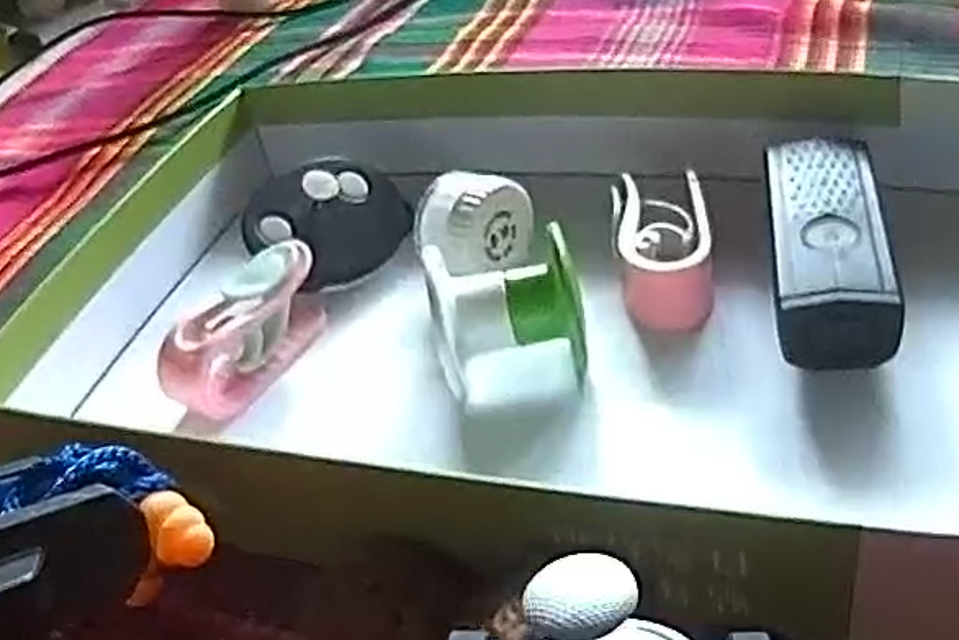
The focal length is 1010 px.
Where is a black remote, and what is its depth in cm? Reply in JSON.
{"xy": [827, 225], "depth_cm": 21.7}
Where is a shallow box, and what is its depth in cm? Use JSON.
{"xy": [763, 513], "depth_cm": 14.7}
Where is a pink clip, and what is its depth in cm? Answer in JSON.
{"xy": [226, 351], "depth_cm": 22.6}
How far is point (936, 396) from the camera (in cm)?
20.6
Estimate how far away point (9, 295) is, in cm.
30.3
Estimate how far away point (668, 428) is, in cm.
21.2
